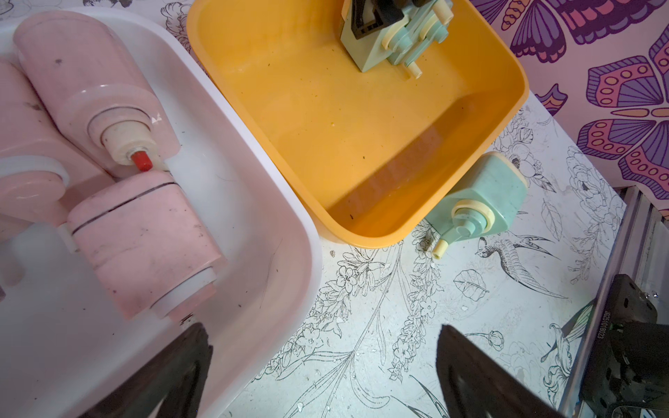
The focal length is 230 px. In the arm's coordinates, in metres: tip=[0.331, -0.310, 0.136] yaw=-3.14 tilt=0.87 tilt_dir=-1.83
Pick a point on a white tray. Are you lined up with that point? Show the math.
White tray: pixel (73, 350)
Spot straight below the gripper: (298, 324)
Offset right in the picture ≈ -0.142 m
Offset up in the picture ≈ -0.018 m
Picture right, in the arm's axes = (cos(yaw), sin(yaw)) = (cos(-3.14), sin(-3.14)) = (-1.000, -0.002)
Picture up, in the arm's axes = (-sin(yaw), cos(yaw)) = (0.002, -1.000)
Move = offset right × picture right + offset up × picture up = -0.142 × (-1.000, -0.002) + (-0.018) × (0.002, -1.000) = (0.142, 0.018) m
New position = tip + move = (0.331, -0.310) + (0.142, 0.018) = (0.473, -0.292) m
Length of the move = √(0.142² + 0.018²) = 0.143 m
Lined up (within 0.02 m)? 0.143 ≥ 0.02, so no
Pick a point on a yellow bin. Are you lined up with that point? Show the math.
Yellow bin: pixel (373, 141)
Spot straight below the gripper: (298, 324)
Offset right in the picture ≈ 0.095 m
Offset up in the picture ≈ 0.181 m
Picture right, in the arm's axes = (cos(yaw), sin(yaw)) = (cos(-3.14), sin(-3.14)) = (-1.000, -0.002)
Picture up, in the arm's axes = (-sin(yaw), cos(yaw)) = (0.002, -1.000)
Move = offset right × picture right + offset up × picture up = 0.095 × (-1.000, -0.002) + 0.181 × (0.002, -1.000) = (-0.095, -0.181) m
New position = tip + move = (0.331, -0.310) + (-0.095, -0.181) = (0.236, -0.491) m
Length of the move = √((-0.095)² + (-0.181)²) = 0.204 m
Lined up (within 0.02 m)? 0.204 ≥ 0.02, so no
